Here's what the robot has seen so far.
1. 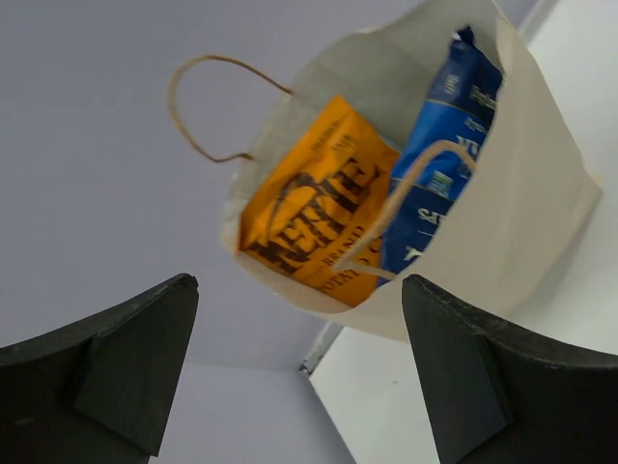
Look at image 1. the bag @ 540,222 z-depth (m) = 0.33
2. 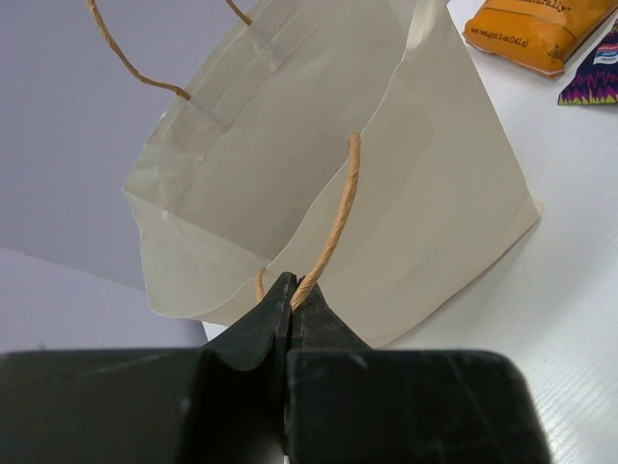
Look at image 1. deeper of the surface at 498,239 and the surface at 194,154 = surface at 194,154
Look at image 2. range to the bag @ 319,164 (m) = 0.38
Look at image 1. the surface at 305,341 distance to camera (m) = 0.64
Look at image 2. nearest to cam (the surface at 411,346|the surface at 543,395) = surface at 543,395
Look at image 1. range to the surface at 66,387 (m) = 0.07
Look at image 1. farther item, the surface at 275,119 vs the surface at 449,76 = surface at 275,119
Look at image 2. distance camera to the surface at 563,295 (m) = 0.35
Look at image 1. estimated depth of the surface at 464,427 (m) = 0.09
